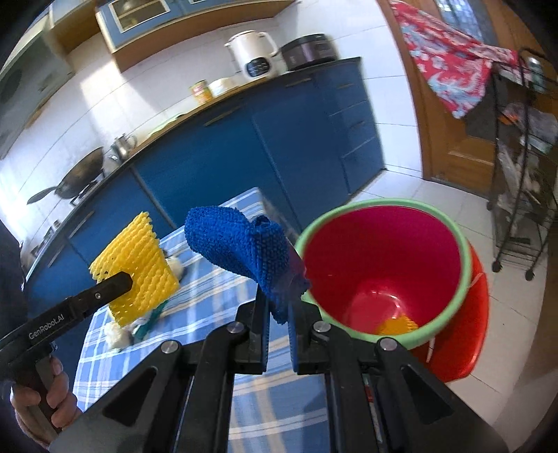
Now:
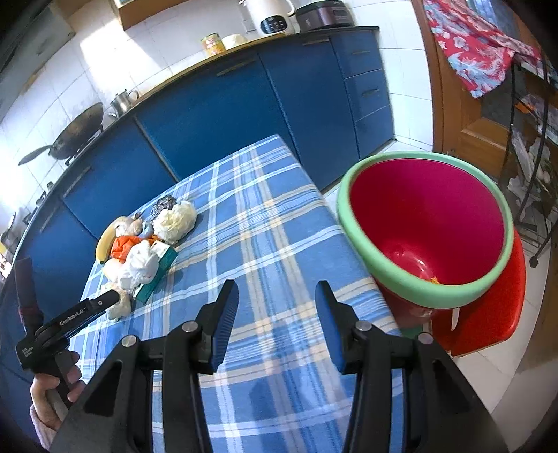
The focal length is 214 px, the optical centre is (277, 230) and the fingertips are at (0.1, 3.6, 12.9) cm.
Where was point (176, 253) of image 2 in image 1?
[166, 300]
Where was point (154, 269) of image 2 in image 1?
[149, 313]
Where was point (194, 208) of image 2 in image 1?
[179, 263]
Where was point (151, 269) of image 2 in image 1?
[146, 312]
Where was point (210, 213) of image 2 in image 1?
[194, 267]
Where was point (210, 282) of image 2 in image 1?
[190, 326]
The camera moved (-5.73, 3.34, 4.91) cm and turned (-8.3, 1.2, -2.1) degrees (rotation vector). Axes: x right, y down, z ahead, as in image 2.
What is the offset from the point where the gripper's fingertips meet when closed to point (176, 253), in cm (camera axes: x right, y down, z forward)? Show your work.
Match in image 1: (166, 300)
Lens distortion: too large to triangulate
Depth ~ 27.7 cm
Right of the camera ~ -14.2 cm
Down from the camera ~ 3.2 cm
Offset = (right, down, depth) - fingertips = (-14.2, 3.2, 27.7) - (0.1, 3.6, 12.9) = (-14.3, -0.4, 14.8) cm
Would closing now pinch that exact spot? no
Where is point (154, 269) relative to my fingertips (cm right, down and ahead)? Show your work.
Match in image 1: (149, 313)
Lens distortion: too large to triangulate
Depth ~ 22.4 cm
Right of the camera ~ -14.8 cm
Down from the camera ~ 4.7 cm
Offset = (right, down, depth) - fingertips = (-14.8, 4.7, 22.4) - (0.1, 3.6, 12.9) = (-14.9, 1.1, 9.5) cm
Would closing now pinch that exact spot? no
